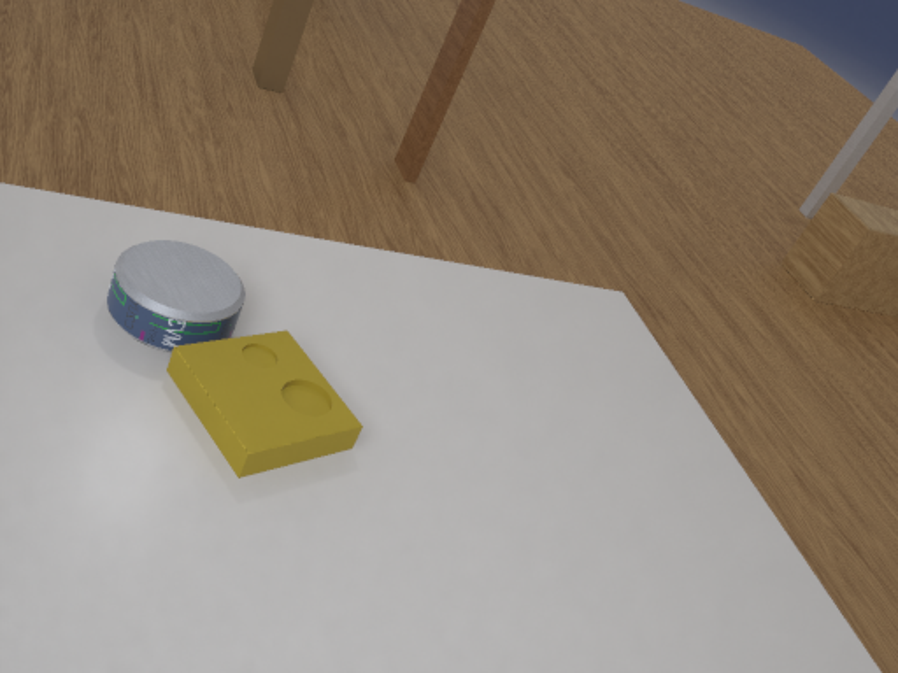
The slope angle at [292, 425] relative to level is 0°.
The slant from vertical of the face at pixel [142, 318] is 0°.
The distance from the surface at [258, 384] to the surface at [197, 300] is 2.8 inches.
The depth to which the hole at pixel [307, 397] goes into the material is 0.2 inches.
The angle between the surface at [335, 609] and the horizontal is 0°.
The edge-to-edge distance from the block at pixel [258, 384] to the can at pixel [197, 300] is 0.3 inches.
